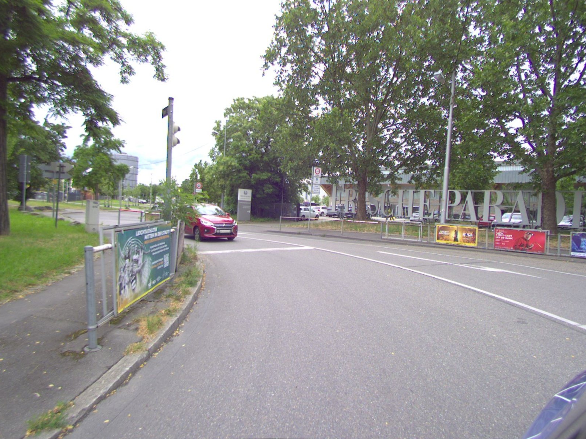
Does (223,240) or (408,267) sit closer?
(408,267)

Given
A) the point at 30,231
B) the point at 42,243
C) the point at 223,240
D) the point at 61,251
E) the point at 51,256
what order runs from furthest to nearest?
the point at 223,240 → the point at 30,231 → the point at 42,243 → the point at 61,251 → the point at 51,256

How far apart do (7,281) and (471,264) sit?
10.1 meters

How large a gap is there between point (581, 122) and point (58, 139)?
45981 mm

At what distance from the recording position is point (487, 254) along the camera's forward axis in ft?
44.0

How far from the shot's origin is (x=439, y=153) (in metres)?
29.6

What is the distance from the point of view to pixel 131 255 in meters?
4.25

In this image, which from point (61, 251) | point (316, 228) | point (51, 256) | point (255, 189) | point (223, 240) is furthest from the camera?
point (255, 189)

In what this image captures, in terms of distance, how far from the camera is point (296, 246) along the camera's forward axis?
42.1 ft

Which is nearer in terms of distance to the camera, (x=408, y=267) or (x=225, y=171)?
(x=408, y=267)

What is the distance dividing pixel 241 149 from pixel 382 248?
24.7 m

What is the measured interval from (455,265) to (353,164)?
20.8 metres

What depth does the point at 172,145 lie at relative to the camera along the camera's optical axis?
7.88 metres

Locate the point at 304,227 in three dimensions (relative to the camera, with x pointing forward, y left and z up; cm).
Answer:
(2672, -85, -56)

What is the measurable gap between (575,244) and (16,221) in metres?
21.4

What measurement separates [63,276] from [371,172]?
73.5 ft

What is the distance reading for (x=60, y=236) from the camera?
10.3 meters

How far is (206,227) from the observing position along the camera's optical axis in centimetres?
1370

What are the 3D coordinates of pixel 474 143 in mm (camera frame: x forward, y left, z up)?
(18726, -9090, 3674)

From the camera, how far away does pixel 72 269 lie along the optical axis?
6438 mm

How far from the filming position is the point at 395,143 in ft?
83.0

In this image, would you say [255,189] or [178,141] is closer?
[178,141]

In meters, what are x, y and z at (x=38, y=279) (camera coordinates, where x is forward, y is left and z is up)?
(5.50, 3.98, -0.91)
